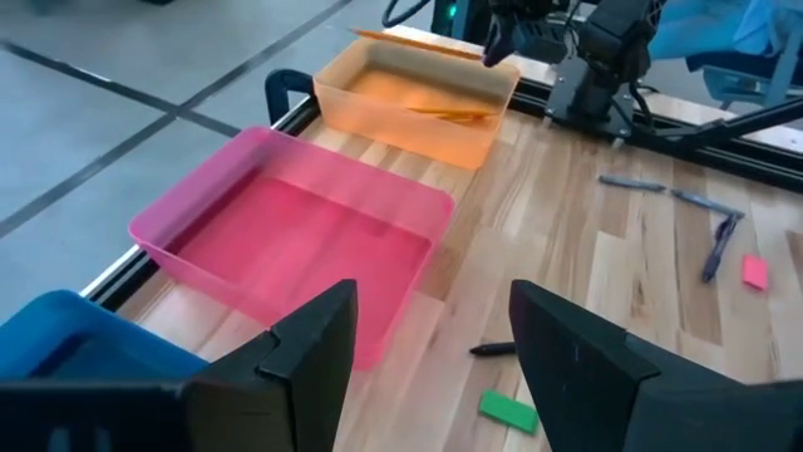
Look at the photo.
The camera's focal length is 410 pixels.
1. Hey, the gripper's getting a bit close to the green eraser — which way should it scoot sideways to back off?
left
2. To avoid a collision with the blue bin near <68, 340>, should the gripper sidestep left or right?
right
